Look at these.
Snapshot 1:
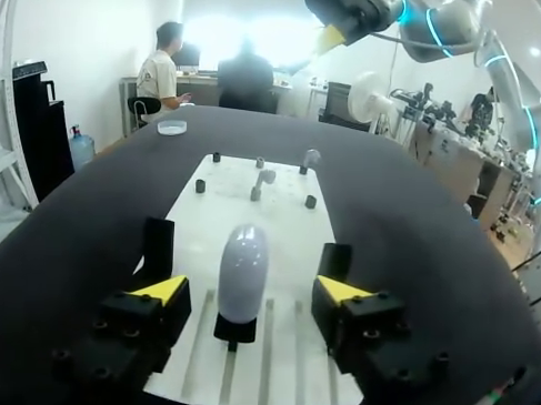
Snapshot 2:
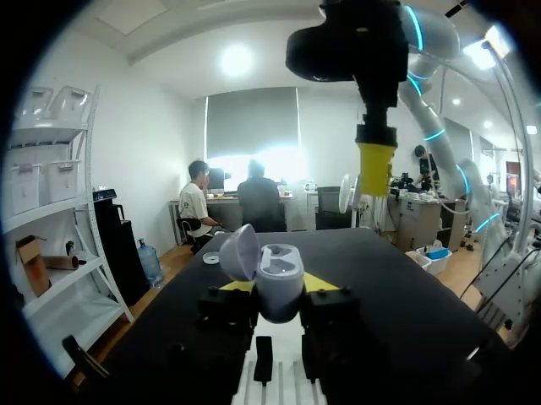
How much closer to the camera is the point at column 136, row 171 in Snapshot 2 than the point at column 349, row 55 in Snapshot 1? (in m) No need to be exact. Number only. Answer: 0.67
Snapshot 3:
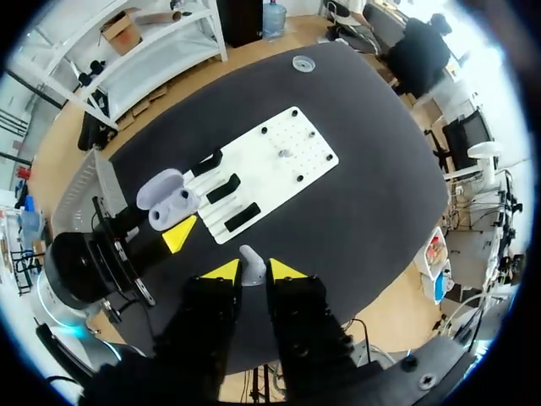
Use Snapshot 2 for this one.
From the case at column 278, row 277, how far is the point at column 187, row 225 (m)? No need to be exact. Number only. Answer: 1.80
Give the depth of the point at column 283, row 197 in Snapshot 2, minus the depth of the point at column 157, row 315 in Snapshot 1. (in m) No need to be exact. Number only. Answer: 2.15
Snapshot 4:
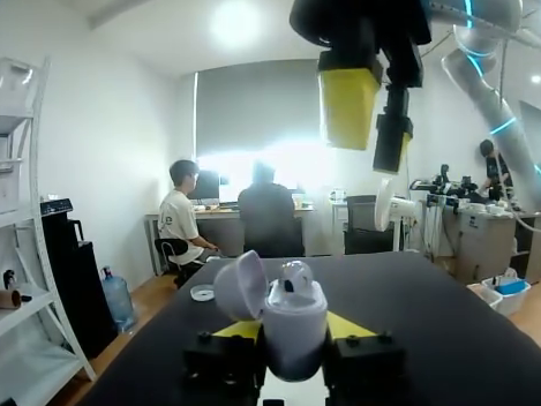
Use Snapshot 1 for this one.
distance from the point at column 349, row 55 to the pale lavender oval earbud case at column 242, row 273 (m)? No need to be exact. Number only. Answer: 2.90
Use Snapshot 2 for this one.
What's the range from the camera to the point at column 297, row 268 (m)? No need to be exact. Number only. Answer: 0.09
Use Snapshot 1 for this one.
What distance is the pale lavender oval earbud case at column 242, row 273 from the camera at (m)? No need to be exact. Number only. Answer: 0.10
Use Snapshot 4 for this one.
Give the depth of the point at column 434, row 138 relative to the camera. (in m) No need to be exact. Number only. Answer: 2.49
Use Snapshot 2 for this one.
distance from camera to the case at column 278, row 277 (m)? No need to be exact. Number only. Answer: 0.09
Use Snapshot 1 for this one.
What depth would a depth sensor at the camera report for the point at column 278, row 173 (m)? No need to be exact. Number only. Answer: 0.31
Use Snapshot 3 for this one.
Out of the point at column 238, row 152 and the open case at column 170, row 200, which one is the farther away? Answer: point at column 238, row 152
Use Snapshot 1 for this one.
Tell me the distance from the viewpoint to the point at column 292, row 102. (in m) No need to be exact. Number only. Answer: 2.50
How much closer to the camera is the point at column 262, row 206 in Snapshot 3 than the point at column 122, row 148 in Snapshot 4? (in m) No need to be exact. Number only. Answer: 1.68
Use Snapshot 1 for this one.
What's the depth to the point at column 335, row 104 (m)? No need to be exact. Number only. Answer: 1.62
